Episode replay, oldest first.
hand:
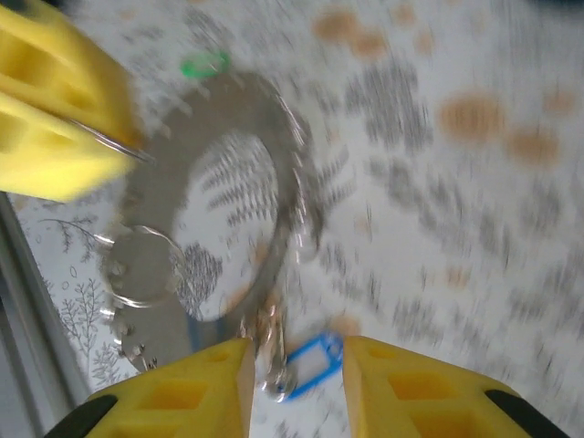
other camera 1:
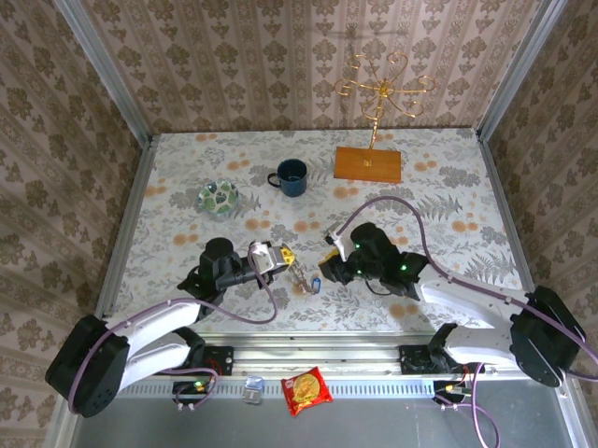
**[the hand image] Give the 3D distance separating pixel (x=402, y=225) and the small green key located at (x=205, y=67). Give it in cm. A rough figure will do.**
24

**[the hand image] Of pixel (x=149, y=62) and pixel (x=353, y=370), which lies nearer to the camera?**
pixel (x=353, y=370)

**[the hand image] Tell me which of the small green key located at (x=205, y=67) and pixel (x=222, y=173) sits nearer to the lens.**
pixel (x=222, y=173)

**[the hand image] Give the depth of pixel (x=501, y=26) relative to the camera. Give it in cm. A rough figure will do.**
26

